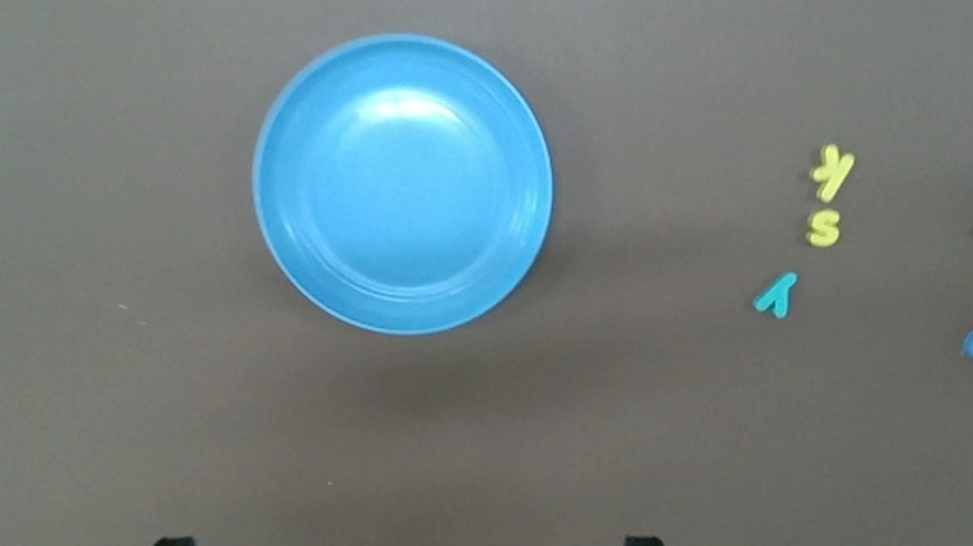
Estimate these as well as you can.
(1) Verify: width of the blue plate > 10 centimetres? (Y/N)
Solution: Y
